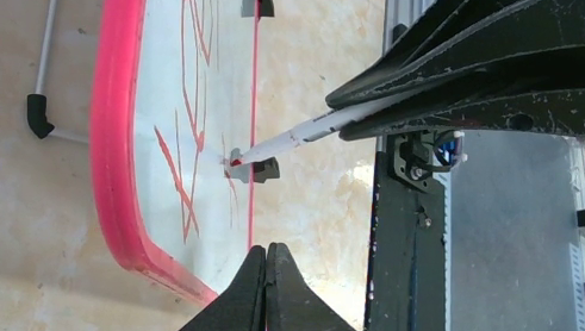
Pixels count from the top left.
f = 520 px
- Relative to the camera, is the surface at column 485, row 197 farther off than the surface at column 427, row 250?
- Yes.
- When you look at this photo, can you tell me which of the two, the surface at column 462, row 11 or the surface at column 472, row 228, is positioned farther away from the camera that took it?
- The surface at column 472, row 228.
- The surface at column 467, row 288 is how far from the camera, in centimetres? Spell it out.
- Fifty-eight centimetres.
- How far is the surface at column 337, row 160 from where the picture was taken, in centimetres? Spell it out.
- Forty-nine centimetres.
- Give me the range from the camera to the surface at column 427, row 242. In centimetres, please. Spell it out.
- Fifty-five centimetres.
